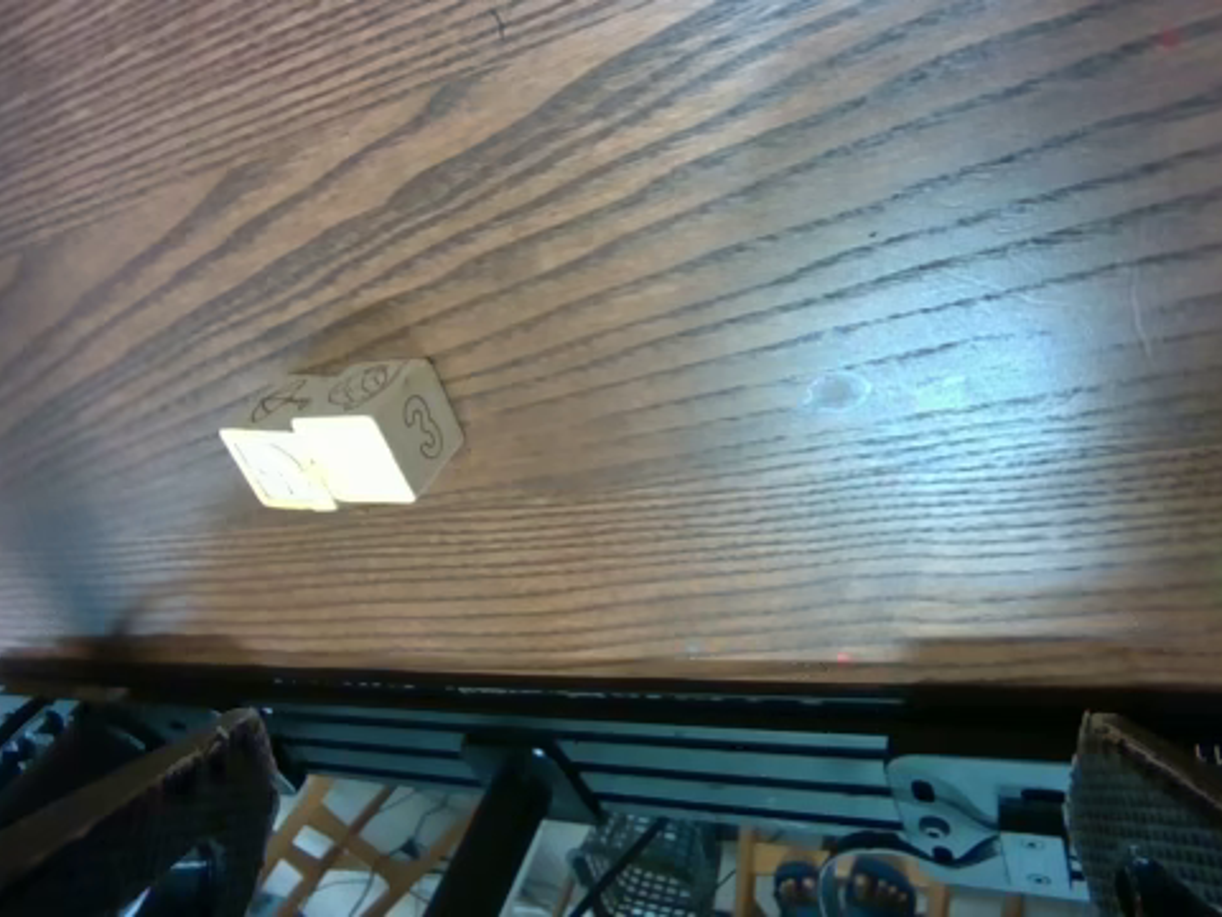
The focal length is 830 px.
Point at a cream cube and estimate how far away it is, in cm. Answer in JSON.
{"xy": [383, 434], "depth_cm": 22.0}
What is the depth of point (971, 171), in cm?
16.0
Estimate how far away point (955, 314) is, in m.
0.180
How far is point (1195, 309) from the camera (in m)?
0.163
